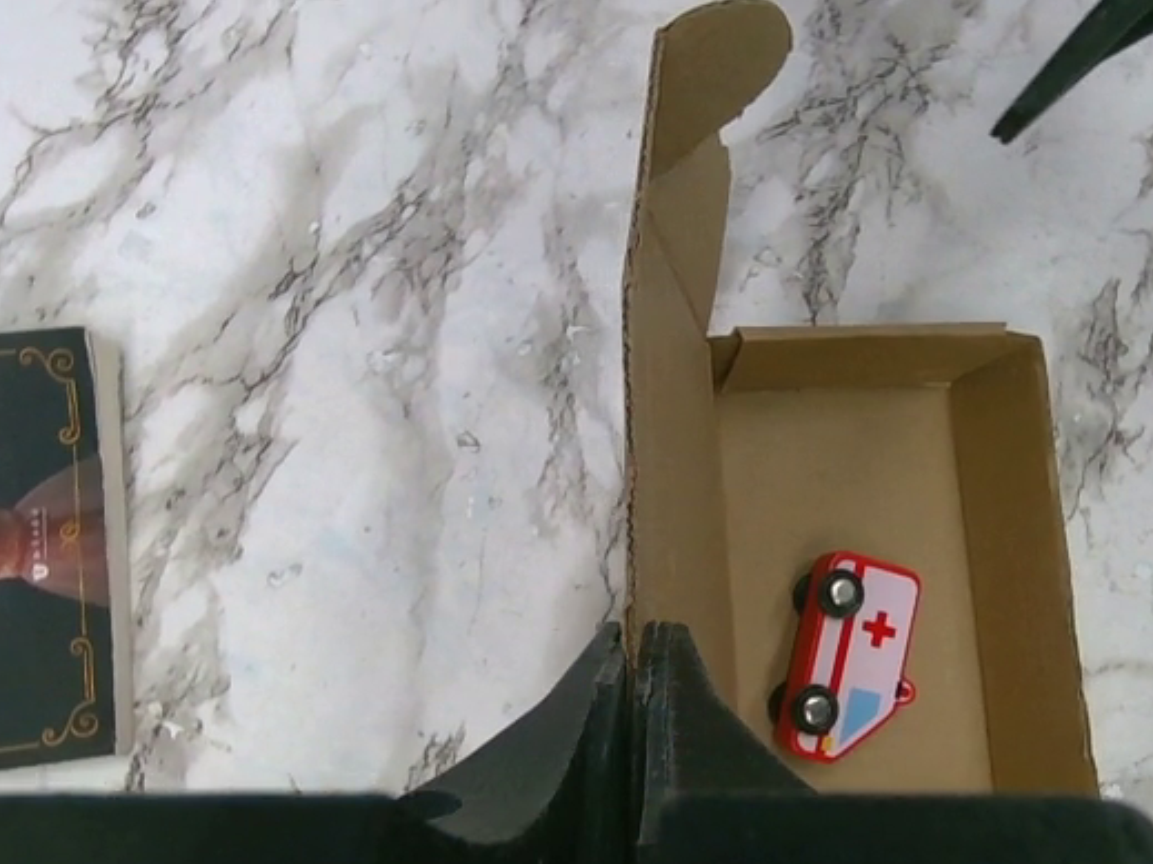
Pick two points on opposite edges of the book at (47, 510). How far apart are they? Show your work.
Real size ≈ 14.3 cm
Endpoints: (47, 332), (47, 762)
Size in the image = 762 - 332 = 430 px
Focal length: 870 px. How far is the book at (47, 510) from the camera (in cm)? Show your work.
Distance = focal length · real size / size in the image = 870 · 14.3 / 430 = 28.9 cm
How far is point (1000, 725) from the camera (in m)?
0.301
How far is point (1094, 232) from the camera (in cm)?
35.3
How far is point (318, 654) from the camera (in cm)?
30.0
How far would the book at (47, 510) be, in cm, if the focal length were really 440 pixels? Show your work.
Distance = focal length · real size / size in the image = 440 · 14.3 / 430 = 14.6 cm
